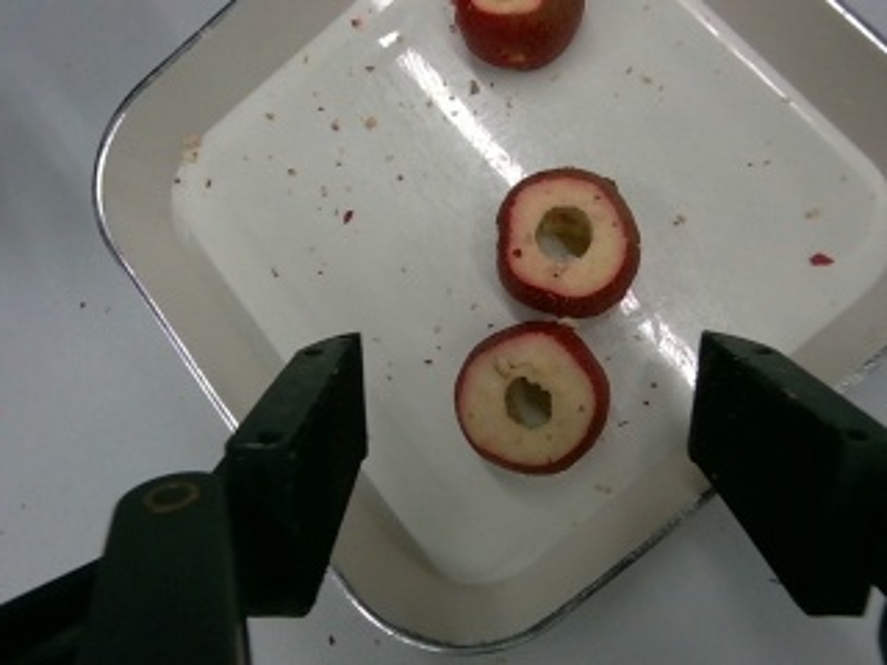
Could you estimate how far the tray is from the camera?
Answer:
0.150 meters.
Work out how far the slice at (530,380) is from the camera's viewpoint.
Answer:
The depth is 0.116 meters.
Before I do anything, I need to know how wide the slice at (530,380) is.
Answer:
Around 0.029 meters across.
